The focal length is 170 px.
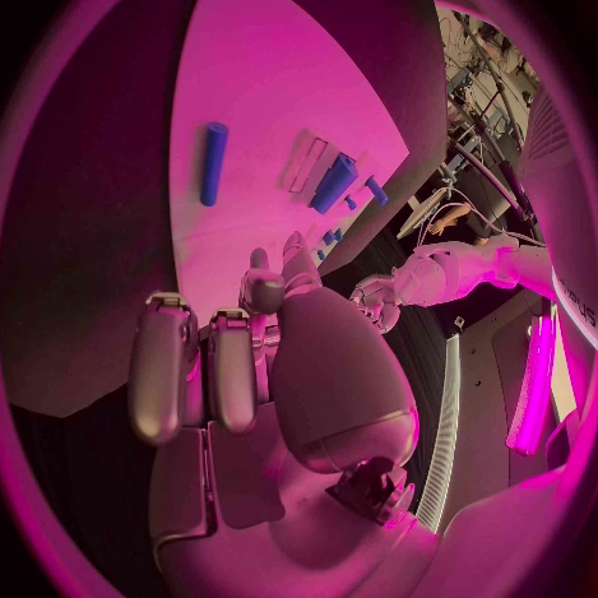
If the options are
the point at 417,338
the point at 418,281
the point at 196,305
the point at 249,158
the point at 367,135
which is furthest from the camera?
the point at 417,338

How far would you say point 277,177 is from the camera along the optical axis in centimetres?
15.7

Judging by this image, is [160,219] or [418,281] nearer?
[160,219]

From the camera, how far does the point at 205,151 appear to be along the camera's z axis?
0.281 feet

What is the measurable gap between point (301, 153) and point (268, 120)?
0.151ft

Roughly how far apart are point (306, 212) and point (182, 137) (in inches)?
7.45

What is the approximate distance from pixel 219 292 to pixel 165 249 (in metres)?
0.141

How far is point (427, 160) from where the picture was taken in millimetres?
350

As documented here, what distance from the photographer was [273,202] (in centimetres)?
18.4

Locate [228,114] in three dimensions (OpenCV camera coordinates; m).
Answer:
(-0.046, -0.098, 0.082)

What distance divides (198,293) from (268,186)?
16.1 cm

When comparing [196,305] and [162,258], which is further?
[196,305]

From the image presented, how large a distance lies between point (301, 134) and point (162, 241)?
14.9 cm

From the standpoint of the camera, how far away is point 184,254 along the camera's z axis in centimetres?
15.4

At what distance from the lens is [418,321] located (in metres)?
1.875

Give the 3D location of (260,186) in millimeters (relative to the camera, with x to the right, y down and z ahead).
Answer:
(-38, -89, 154)

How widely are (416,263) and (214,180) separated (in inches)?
15.23

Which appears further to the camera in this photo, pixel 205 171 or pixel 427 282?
pixel 427 282

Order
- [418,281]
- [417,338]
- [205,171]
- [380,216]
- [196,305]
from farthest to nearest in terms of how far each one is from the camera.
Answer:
[417,338] → [380,216] → [418,281] → [196,305] → [205,171]

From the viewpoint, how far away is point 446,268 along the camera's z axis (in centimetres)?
28.7

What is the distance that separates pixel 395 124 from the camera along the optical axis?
17.8 cm

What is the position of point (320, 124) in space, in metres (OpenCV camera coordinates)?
(0.021, -0.132, 0.130)

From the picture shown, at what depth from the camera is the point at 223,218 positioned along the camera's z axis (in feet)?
0.510
